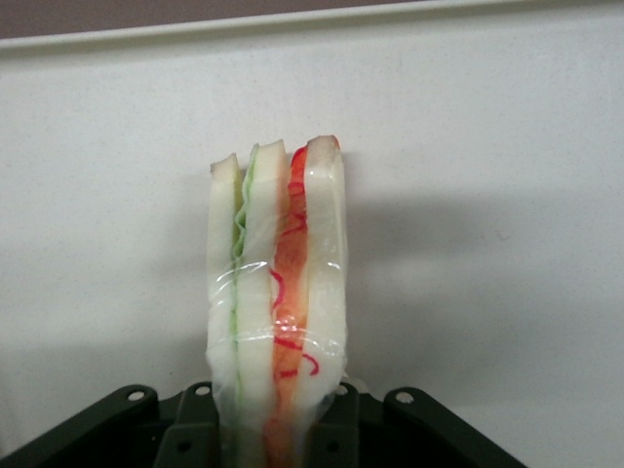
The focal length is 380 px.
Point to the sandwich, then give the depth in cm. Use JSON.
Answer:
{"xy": [280, 283], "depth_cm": 11.8}

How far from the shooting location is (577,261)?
195 mm

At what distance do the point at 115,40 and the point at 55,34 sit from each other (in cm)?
2.7

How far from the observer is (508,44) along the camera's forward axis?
0.570 feet

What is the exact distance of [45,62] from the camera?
16.6 centimetres

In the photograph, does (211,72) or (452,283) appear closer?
(211,72)

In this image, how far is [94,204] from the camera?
0.586 ft

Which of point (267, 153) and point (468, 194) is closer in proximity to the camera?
point (267, 153)

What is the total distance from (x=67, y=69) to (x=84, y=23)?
21mm

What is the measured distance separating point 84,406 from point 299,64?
205mm

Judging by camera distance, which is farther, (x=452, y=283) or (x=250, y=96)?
(x=452, y=283)

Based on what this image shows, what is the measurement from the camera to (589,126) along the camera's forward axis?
0.599ft

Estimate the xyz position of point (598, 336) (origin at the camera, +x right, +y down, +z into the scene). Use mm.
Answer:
(153, 53, 203)

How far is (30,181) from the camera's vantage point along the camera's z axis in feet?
0.575

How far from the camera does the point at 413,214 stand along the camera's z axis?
186 millimetres

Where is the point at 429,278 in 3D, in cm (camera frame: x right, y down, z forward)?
(5.8, 2.0, 19.2)

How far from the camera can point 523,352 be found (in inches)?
7.97

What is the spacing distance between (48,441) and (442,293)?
16.7 centimetres
